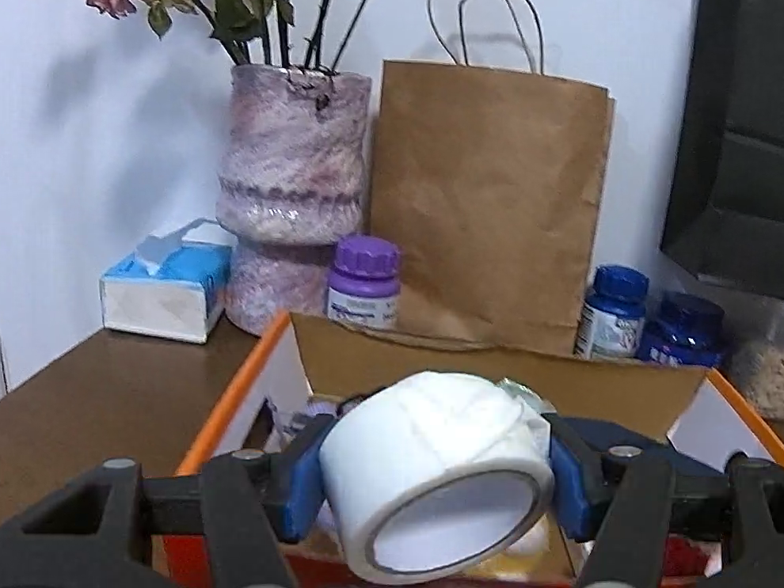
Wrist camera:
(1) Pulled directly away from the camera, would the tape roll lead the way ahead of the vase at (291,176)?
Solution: no
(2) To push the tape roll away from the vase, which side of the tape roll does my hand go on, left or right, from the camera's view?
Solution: left
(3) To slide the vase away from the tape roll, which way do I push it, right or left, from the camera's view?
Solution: left
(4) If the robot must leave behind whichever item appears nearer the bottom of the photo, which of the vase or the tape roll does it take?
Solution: the vase
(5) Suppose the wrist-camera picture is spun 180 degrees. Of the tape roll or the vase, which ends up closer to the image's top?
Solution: the tape roll
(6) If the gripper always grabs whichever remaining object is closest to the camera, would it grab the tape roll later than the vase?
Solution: no
